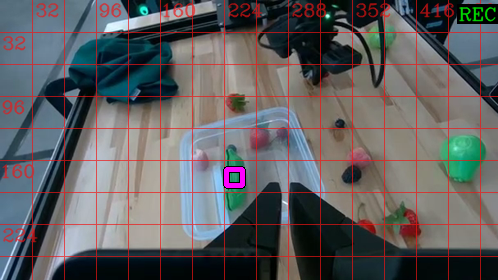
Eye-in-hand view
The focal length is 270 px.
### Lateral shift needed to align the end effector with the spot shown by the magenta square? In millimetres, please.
56 millimeters left

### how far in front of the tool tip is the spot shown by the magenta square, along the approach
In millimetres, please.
approximately 260 millimeters

